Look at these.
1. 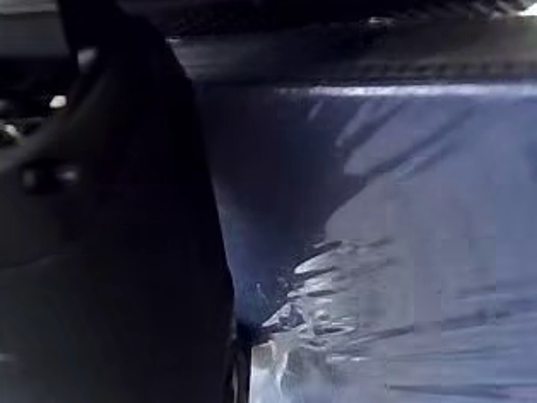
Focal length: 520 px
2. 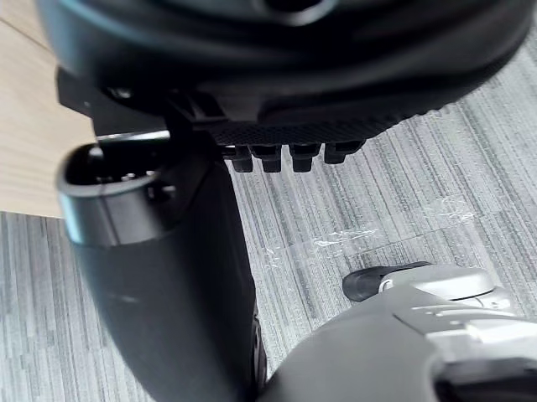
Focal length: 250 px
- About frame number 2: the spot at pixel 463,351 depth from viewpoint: 0.066 m
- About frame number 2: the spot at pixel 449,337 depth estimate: 0.070 m
